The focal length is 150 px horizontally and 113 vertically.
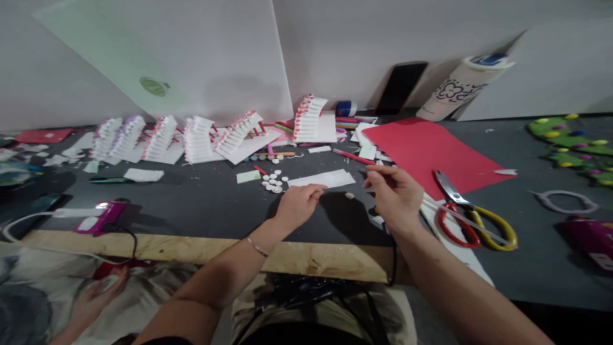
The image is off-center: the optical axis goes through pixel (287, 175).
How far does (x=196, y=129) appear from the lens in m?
0.465

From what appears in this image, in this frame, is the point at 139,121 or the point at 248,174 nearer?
the point at 248,174

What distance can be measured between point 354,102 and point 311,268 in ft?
1.946

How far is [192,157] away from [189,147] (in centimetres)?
4.2

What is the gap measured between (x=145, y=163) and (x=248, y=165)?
0.367 m

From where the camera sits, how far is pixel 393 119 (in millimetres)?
488

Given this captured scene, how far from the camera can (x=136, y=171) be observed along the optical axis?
0.419 metres

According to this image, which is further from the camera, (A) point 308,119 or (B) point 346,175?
(A) point 308,119

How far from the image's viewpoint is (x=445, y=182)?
0.338 meters

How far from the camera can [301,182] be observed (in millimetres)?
389

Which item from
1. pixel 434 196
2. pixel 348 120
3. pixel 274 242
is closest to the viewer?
pixel 274 242

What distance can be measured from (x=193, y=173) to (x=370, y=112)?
61.8cm

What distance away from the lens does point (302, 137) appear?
0.444 metres

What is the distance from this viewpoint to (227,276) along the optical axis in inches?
9.79

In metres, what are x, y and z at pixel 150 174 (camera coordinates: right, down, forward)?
(-0.389, -0.003, 0.426)

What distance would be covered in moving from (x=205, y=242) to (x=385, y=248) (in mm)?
374

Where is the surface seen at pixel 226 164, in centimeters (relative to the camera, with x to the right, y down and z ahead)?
(-18.5, -4.5, 45.7)

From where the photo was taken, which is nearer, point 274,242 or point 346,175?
point 274,242

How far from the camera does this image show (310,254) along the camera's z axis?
29.8 centimetres

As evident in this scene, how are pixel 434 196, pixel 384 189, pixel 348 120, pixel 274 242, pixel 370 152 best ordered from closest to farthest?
pixel 384 189 < pixel 274 242 < pixel 434 196 < pixel 370 152 < pixel 348 120

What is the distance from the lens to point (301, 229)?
321mm

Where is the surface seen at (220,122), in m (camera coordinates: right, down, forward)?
(-0.230, -0.236, 0.512)

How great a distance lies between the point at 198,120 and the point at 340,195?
19.70 inches
